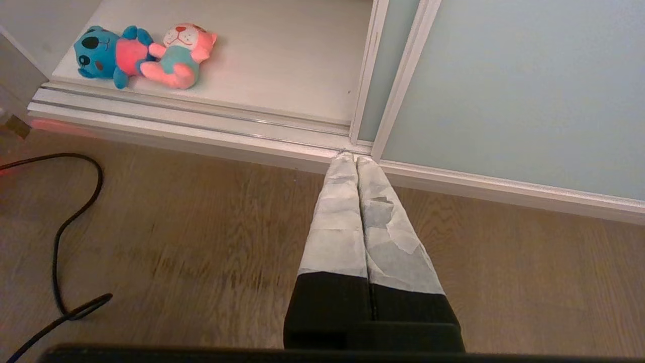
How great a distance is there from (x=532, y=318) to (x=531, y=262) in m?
0.123

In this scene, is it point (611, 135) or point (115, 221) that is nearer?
point (611, 135)

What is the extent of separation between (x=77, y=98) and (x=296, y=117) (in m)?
0.531

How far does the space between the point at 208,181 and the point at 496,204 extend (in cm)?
71.1

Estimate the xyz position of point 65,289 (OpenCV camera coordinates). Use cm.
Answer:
(-53.8, 22.1, 66.6)

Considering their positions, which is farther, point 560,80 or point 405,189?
point 405,189

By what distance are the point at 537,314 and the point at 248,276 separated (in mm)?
634

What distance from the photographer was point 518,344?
26.52 inches

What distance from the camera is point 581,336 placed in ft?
2.252

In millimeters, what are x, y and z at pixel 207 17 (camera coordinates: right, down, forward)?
(-323, -455, 890)

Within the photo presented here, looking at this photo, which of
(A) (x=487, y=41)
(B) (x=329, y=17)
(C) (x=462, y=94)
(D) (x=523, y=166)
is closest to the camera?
(A) (x=487, y=41)

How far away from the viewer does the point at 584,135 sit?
22.61 inches

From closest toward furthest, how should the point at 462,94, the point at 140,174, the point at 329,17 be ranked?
the point at 462,94
the point at 140,174
the point at 329,17

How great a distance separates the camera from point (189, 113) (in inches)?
30.48

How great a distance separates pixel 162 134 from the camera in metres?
0.767

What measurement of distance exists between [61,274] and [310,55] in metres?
0.759

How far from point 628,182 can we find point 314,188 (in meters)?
0.691

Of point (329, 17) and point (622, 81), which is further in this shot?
point (329, 17)

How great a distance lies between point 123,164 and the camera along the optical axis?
2.597 feet

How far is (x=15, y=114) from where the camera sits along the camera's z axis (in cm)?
76.9

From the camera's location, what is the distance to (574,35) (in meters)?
0.407

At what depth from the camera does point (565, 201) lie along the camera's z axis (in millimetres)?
773

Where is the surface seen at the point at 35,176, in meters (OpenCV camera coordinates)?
(-0.688, -0.015, 0.764)
